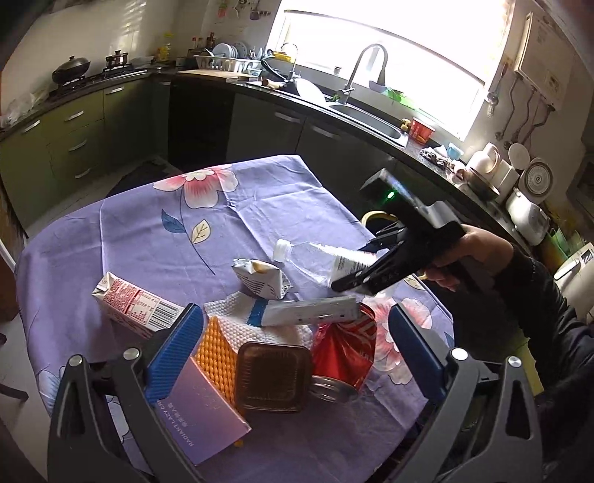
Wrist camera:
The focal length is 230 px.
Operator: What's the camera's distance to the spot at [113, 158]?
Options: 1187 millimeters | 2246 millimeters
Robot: 1187 millimeters
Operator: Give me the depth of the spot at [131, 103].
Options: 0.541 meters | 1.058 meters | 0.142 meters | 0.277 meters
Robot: 1.058 meters
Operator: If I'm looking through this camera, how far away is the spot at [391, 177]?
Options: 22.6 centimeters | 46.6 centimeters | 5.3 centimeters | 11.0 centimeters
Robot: 22.6 centimeters
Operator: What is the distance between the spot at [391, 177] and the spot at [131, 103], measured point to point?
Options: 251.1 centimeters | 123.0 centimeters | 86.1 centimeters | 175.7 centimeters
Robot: 175.7 centimeters
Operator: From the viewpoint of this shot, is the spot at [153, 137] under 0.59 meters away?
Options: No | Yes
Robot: No
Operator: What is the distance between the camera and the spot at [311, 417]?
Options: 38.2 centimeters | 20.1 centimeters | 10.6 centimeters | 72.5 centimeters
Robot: 20.1 centimeters
